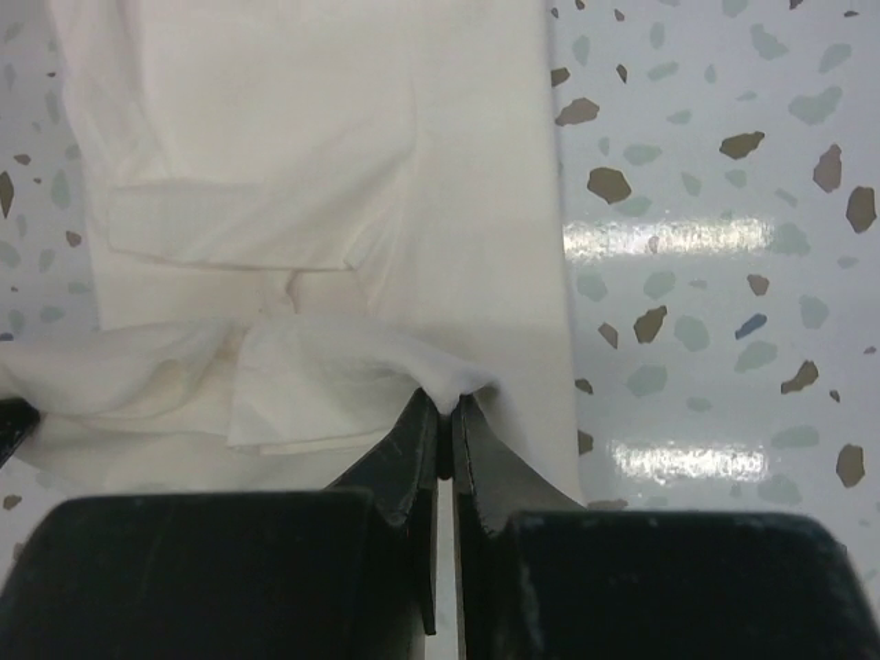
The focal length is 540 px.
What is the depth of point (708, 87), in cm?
24.9
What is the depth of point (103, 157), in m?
0.299
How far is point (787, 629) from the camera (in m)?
0.029
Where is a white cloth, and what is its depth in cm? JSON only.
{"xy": [270, 140], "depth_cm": 28.2}
